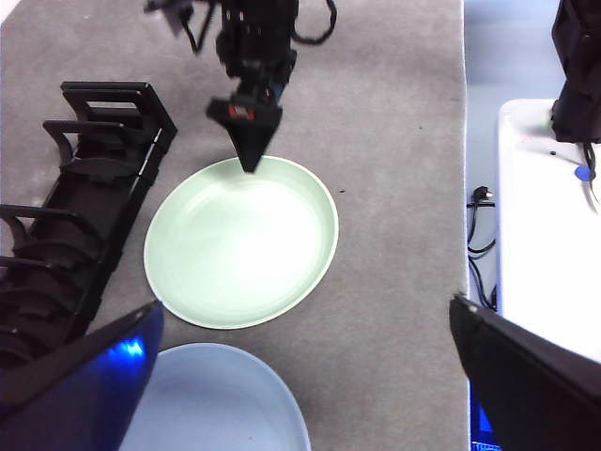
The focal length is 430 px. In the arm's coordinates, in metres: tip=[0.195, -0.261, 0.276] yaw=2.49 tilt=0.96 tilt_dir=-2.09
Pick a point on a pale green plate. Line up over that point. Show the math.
Pale green plate: pixel (240, 244)
Where the gripper would land: (375, 443)
Gap right in the image ≈ -0.122 m
Gap up in the image ≈ 0.190 m
Image right, in the arm's axes = (cos(yaw), sin(yaw)) = (cos(2.49), sin(2.49)) = (-0.795, 0.606)
Image up, in the arm's axes = (-sin(yaw), cos(yaw)) = (-0.606, -0.795)
Move = gap right * image right + gap up * image up = -0.122 * (-0.795, 0.606) + 0.190 * (-0.606, -0.795) = (-0.018, -0.225) m
New position = tip + move = (0.195, -0.261) + (-0.018, -0.225) = (0.177, -0.486) m
Distance to move = sqrt((-0.018)^2 + (-0.225)^2) = 0.226 m
Lined up before the move (within 0.02 m)? 0.226 >= 0.02, so no
